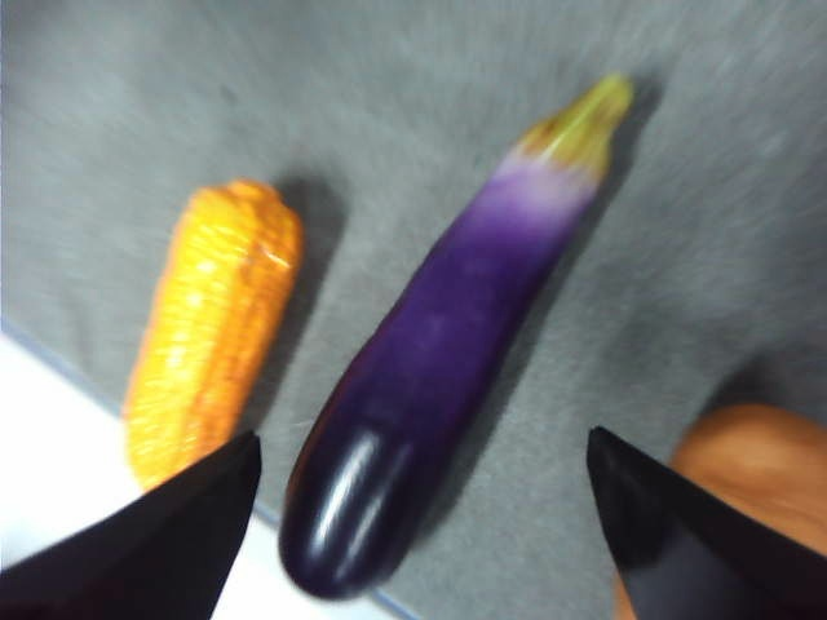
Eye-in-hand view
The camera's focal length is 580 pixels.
- fingertip-to-eggplant distance: 6.4 centimetres
